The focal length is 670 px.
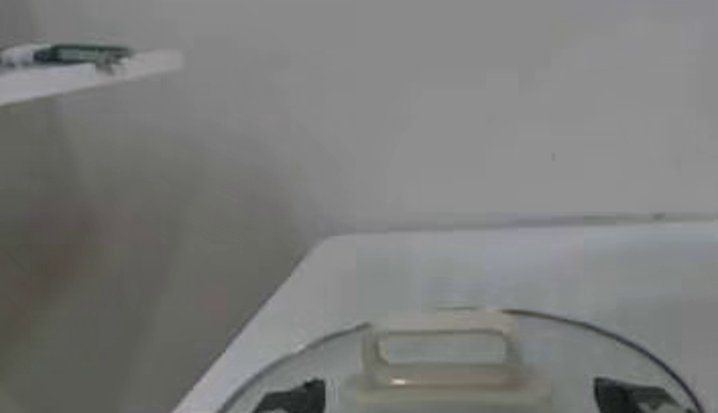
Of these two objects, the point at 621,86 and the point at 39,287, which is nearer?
the point at 621,86

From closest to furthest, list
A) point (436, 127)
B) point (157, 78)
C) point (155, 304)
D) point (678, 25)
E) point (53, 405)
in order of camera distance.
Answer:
point (678, 25)
point (436, 127)
point (157, 78)
point (155, 304)
point (53, 405)

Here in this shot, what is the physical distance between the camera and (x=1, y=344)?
884mm

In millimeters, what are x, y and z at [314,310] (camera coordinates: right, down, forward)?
(-35, 85, 552)

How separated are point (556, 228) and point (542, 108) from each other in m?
0.121

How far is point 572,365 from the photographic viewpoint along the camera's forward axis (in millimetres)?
410

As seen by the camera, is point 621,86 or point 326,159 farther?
point 326,159

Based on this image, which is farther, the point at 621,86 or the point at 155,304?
the point at 155,304

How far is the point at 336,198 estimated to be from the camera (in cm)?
72.5

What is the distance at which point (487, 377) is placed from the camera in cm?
35.6

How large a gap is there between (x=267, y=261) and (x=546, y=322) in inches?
15.00

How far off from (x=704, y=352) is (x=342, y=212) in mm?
409

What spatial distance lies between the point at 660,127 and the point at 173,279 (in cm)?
55.9

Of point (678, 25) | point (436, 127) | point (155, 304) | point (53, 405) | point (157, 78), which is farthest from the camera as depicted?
point (53, 405)

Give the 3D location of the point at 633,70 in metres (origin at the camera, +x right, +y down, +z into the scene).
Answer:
(0.262, -0.130, 0.617)

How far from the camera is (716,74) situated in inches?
23.60

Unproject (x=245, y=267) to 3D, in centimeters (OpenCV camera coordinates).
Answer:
(-12.7, 7.0, 77.5)

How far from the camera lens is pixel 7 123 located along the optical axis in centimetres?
79.2

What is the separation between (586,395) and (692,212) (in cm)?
34.6

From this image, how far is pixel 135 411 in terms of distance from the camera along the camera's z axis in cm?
86.8

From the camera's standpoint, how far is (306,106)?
705mm

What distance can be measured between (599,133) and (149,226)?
0.504 m

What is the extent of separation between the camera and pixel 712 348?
41.0 cm
